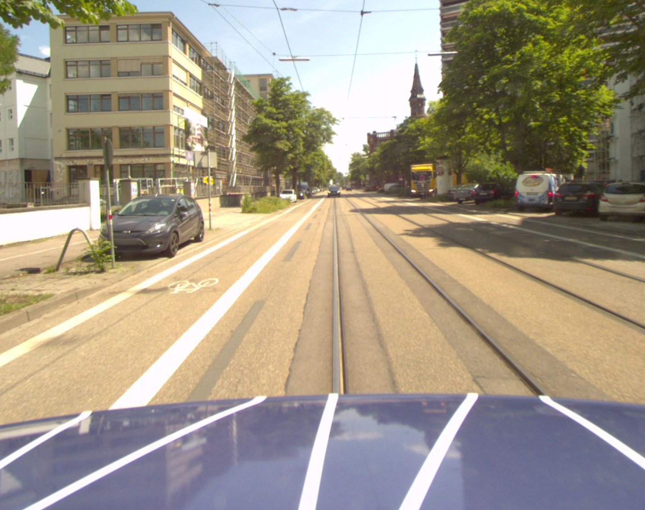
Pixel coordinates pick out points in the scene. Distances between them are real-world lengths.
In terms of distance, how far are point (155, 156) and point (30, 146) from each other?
70.2 ft

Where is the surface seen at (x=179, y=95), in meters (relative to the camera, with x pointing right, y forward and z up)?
(-16.85, 46.34, 18.62)

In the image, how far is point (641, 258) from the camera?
8.83m

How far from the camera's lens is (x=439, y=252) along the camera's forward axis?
10.1m

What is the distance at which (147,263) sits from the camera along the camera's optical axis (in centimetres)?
984

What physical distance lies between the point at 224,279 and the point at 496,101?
77.7ft

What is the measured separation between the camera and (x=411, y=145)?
189ft

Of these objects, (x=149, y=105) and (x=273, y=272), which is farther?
(x=149, y=105)

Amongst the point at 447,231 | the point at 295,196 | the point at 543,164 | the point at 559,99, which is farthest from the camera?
the point at 295,196

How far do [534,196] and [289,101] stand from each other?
2264 cm

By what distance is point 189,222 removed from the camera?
1096 cm

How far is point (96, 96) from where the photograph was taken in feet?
148

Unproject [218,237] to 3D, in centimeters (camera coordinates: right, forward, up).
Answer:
(-360, 1443, 65)

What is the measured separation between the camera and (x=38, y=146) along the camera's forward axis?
5391 cm

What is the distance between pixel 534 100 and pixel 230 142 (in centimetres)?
5300

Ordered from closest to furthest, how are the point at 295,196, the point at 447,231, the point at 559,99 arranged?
the point at 447,231 → the point at 559,99 → the point at 295,196

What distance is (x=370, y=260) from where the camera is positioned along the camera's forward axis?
943 cm

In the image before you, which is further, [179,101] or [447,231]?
[179,101]

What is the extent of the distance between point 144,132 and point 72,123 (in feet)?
26.1

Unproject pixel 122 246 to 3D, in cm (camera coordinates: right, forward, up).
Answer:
(-439, 924, 23)

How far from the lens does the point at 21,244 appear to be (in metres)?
12.0

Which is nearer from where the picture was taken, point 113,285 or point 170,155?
point 113,285

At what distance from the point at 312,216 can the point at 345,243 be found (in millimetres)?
11150
